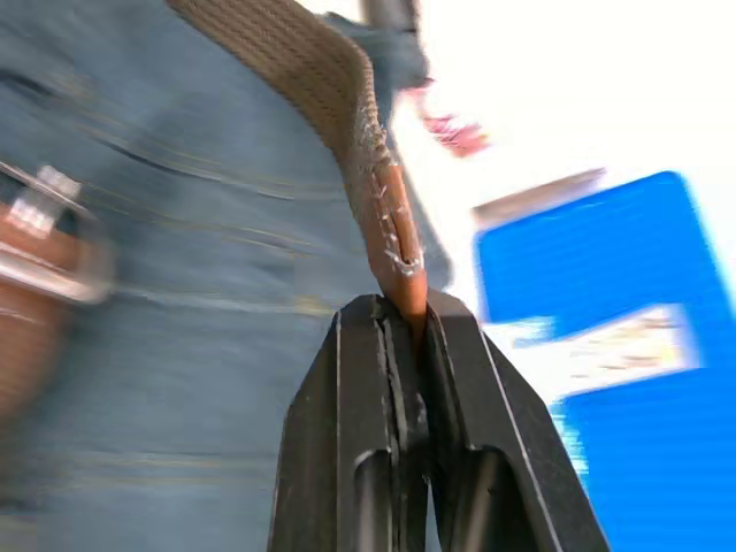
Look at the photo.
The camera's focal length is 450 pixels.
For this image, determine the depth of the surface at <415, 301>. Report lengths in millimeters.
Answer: 74 mm
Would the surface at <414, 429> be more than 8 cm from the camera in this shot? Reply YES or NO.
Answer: NO
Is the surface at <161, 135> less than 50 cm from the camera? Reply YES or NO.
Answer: YES
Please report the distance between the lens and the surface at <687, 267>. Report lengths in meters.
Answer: 0.421 m
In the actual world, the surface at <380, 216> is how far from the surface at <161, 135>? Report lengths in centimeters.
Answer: 17.7 cm
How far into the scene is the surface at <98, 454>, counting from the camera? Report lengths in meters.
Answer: 0.147 m
